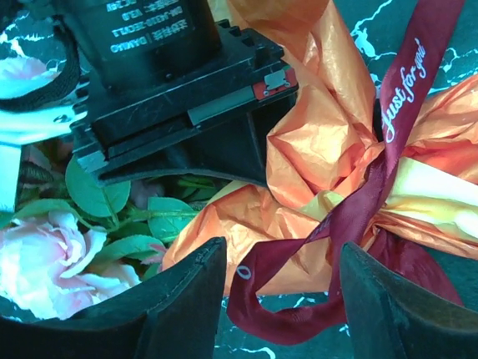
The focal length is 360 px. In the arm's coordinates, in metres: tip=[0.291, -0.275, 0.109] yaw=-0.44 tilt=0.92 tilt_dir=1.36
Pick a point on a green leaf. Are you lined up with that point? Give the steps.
Green leaf: at (98, 199)
Spot straight below the gripper: (302, 239)
Offset right in the picture: about -0.112 m
Offset up in the picture: about 0.019 m
Picture right, in the arm's axes = (cos(yaw), sin(yaw)) = (cos(-0.44), sin(-0.44)) = (0.905, -0.426)
Picture up, in the arm's axes = (-sin(yaw), cos(yaw)) = (0.426, 0.905)
Move = offset right * picture right + offset up * picture up = -0.112 * (0.905, -0.426) + 0.019 * (0.426, 0.905) = (-0.093, 0.065) m
Target = tip + move = (0.291, -0.275) + (-0.093, 0.065) = (0.198, -0.210) m
Length of the move = sqrt((-0.093)^2 + 0.065^2) = 0.113 m
Lined up (within 0.02 m)? 0.113 >= 0.02, so no
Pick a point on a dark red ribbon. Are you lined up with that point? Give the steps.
Dark red ribbon: at (341, 223)
Spot straight below the gripper: (302, 239)
Offset right in the picture: about 0.019 m
Offset up in the picture: about 0.008 m
Picture right, in the arm's axes = (cos(yaw), sin(yaw)) = (cos(-0.44), sin(-0.44)) = (0.905, -0.426)
Picture up, in the arm's axes = (-sin(yaw), cos(yaw)) = (0.426, 0.905)
Move = offset right * picture right + offset up * picture up = 0.019 * (0.905, -0.426) + 0.008 * (0.426, 0.905) = (0.021, -0.001) m
Target = tip + move = (0.291, -0.275) + (0.021, -0.001) = (0.312, -0.276) m
Length of the move = sqrt(0.021^2 + (-0.001)^2) = 0.021 m
Lined up (within 0.02 m)? 0.021 >= 0.02, so no
